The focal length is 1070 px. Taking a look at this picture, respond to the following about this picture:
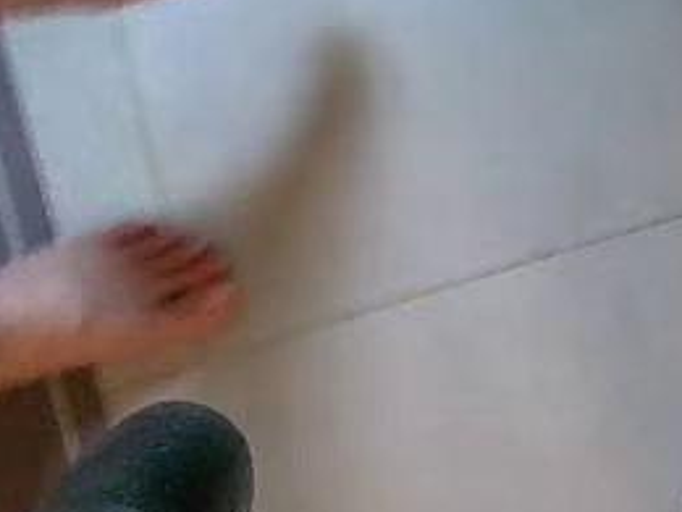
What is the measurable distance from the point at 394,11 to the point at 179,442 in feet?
1.993

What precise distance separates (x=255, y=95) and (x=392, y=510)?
0.269 metres

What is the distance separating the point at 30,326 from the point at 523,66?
322 mm

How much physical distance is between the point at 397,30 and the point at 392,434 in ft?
0.805

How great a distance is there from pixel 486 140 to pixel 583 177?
0.063 metres

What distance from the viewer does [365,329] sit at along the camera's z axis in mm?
651

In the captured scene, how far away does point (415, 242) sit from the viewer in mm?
652

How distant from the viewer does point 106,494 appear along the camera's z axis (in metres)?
0.080

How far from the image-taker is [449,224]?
0.648m

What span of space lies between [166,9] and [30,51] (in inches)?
3.65

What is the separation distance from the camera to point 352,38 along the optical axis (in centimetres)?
68.3

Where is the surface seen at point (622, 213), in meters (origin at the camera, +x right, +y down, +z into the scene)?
(0.165, -0.025, 0.619)

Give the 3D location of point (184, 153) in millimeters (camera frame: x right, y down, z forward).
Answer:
(-94, -61, 700)

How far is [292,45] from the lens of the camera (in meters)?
0.693

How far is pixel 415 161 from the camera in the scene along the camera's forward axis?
0.660m

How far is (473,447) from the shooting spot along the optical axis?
2.039 feet

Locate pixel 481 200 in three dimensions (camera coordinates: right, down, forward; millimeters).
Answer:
(84, -33, 645)

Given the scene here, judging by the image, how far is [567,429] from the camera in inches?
23.94
